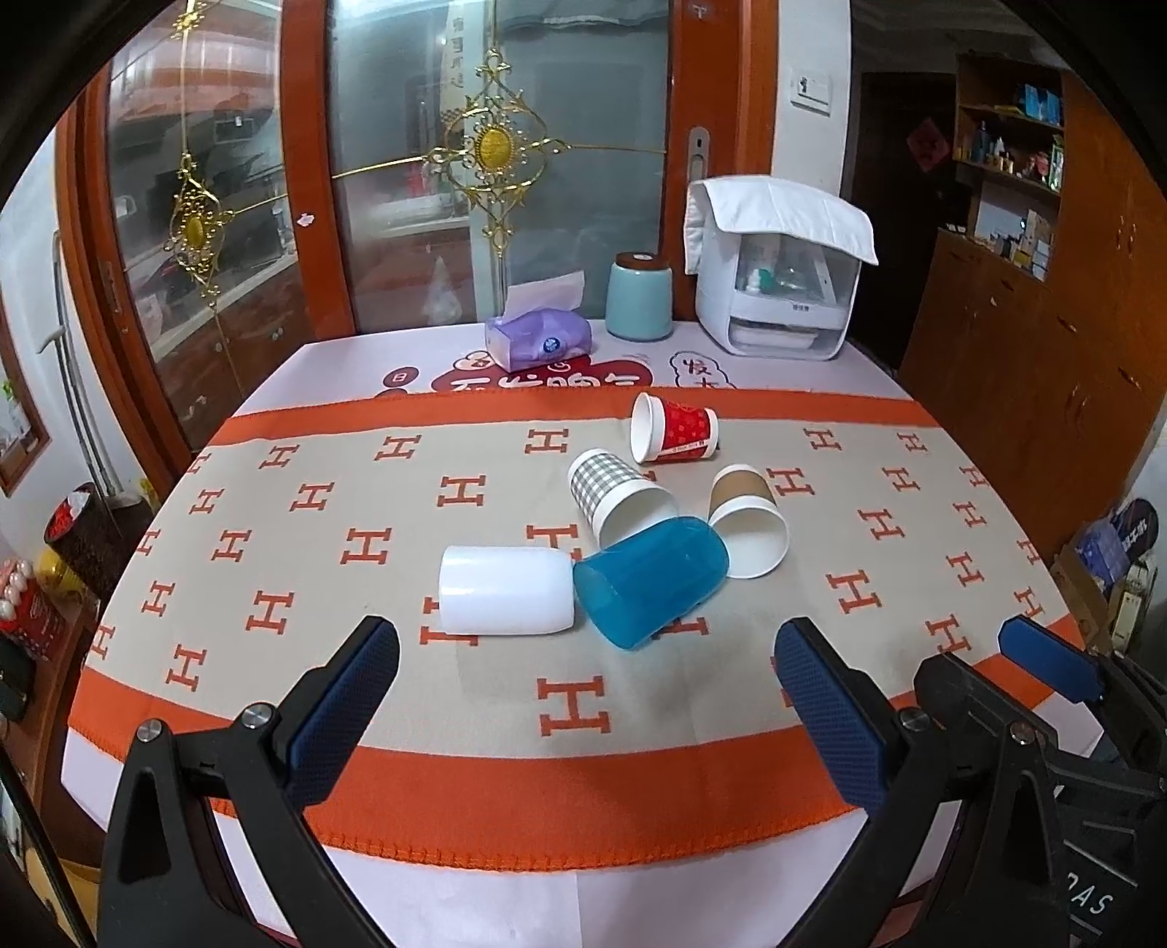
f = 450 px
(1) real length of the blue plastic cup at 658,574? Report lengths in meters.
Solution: 0.113 metres, roughly.
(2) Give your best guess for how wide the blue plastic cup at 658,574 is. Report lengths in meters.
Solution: Best guess: 0.069 metres.
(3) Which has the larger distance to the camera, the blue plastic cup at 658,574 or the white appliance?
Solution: It's the white appliance.
